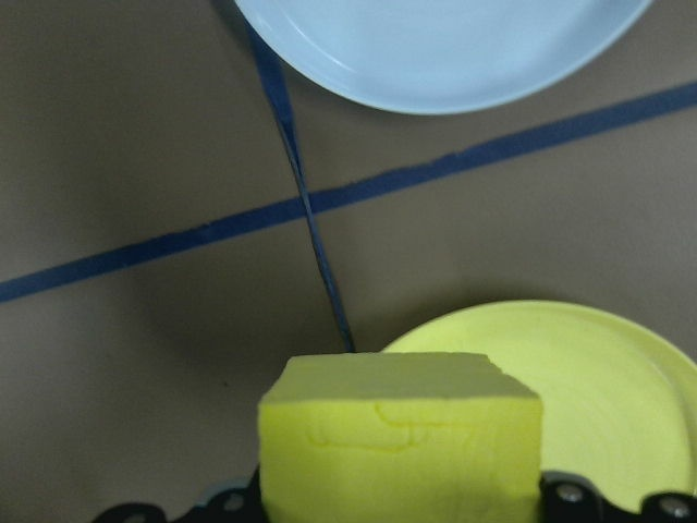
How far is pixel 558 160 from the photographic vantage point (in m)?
0.221

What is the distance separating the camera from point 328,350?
24.9 cm

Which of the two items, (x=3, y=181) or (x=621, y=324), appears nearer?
(x=621, y=324)

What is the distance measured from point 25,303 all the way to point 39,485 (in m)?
0.109

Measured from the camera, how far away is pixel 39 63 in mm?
238

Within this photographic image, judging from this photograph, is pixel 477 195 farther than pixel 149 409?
No

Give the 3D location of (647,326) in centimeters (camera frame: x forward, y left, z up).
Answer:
(23.2, -13.6, -3.0)

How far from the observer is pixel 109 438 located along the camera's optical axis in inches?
10.79

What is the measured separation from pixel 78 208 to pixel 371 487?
8.29 inches

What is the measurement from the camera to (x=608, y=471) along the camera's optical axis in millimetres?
243

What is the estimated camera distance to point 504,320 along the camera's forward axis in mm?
231

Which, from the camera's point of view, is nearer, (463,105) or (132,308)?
(463,105)

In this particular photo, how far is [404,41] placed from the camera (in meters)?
0.216

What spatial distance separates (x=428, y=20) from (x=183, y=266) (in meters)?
0.160

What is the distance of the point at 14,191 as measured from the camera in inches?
9.93

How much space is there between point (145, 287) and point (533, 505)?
0.207 metres

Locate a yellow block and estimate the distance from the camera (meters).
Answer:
(400, 435), 0.112 meters

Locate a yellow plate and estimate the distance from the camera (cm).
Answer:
(594, 387), 23.6 cm

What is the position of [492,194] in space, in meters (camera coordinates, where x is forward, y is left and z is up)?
(0.226, -0.063, 0.030)
